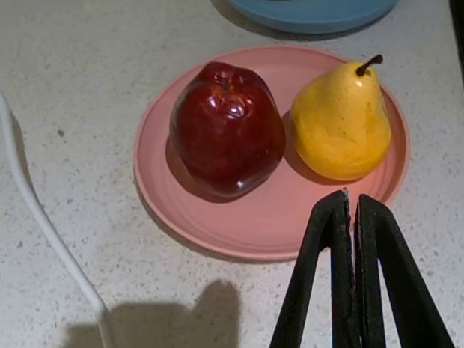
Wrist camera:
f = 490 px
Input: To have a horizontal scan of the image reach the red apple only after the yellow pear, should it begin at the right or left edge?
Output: Right.
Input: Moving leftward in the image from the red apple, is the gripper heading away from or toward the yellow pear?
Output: Away from.
